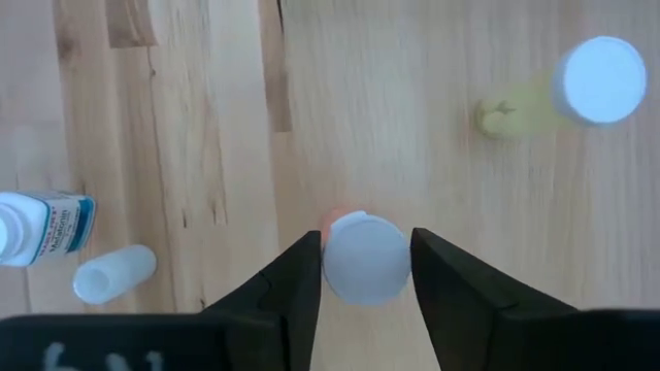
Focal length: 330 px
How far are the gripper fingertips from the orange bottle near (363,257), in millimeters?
11 millimeters
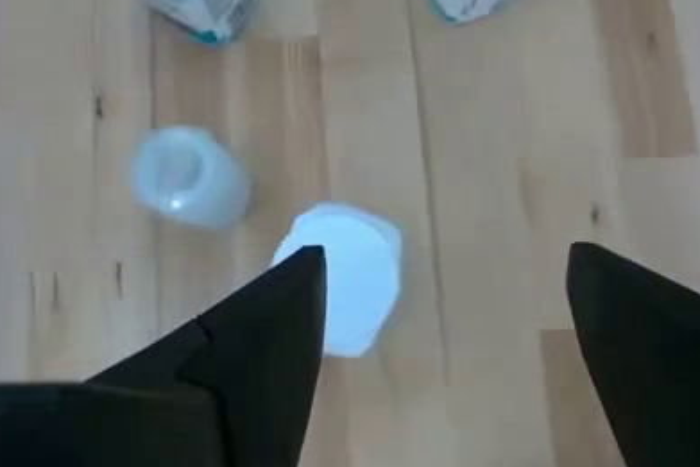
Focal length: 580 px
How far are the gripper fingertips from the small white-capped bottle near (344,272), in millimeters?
72 millimeters
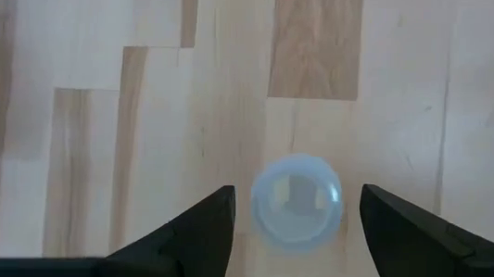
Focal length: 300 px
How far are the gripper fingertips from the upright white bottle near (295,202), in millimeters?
13 millimeters
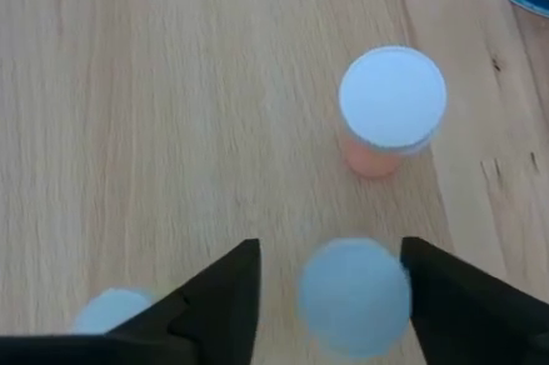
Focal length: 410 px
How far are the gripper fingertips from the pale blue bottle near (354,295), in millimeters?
18 millimeters
